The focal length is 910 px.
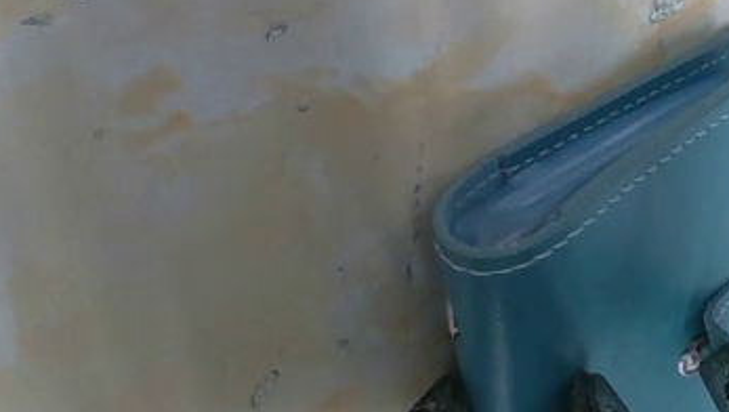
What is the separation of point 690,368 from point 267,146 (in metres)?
0.090

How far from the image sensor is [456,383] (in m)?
0.138

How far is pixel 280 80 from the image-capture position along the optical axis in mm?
113

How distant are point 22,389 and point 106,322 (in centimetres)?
1.2

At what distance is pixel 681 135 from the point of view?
5.24 inches

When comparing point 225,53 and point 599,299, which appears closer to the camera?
point 225,53

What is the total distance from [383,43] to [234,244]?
0.032 m

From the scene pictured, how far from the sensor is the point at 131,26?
101mm

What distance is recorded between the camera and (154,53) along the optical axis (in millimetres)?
104

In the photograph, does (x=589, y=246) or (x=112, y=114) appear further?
(x=589, y=246)

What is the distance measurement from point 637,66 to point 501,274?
0.049 meters

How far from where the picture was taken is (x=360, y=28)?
11.6 centimetres

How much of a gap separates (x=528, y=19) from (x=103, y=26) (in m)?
0.058

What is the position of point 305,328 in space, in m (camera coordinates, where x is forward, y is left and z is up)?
(0.128, 0.008, -0.017)

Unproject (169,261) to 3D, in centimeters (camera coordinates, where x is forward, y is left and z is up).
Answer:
(11.4, 2.3, -0.7)

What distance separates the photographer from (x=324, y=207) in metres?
0.123

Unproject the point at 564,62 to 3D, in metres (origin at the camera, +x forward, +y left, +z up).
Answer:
(0.136, -0.030, 0.022)

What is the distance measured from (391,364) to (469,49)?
49mm

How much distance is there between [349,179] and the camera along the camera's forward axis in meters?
0.123

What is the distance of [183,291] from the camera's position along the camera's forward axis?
0.116m

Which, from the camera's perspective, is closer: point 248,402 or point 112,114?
point 112,114
